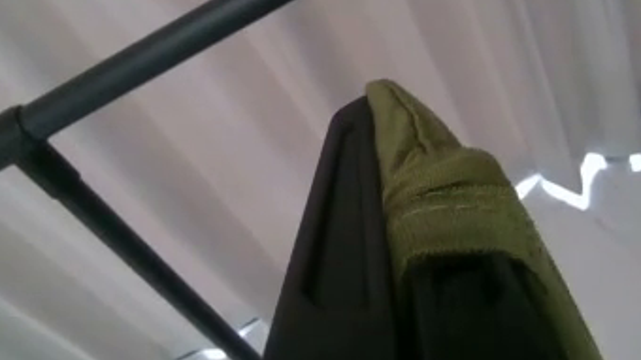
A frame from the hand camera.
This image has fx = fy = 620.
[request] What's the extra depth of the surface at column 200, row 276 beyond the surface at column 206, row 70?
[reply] 29.8 centimeters
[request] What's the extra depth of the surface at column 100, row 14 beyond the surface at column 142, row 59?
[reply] 63.3 centimeters
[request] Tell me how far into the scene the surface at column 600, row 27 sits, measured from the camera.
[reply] 120.4 centimeters
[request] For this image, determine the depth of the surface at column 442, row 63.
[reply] 123.8 centimeters
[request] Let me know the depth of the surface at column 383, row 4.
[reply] 112.5 centimeters
